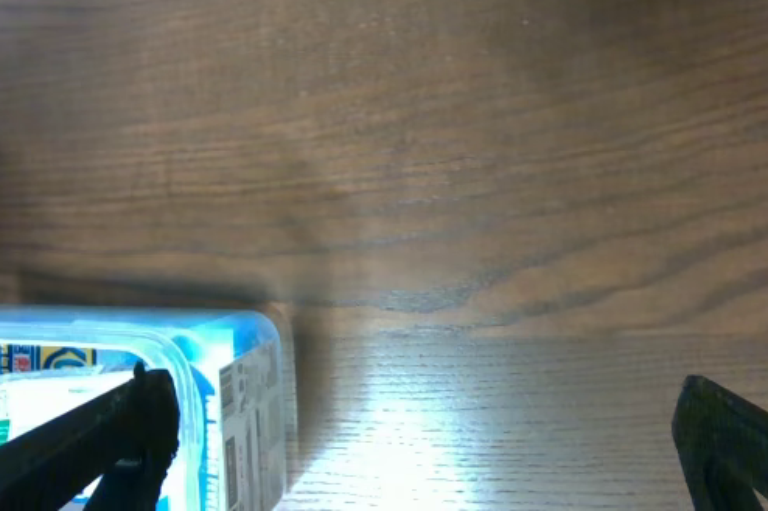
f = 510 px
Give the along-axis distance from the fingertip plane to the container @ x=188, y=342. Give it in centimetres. Approximately 10.7 cm.
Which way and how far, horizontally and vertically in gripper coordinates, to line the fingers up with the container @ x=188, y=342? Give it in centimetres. Aligning the claw with the container @ x=188, y=342 in the gripper's own frame takes 10.4 cm to the left and 6.5 cm down.
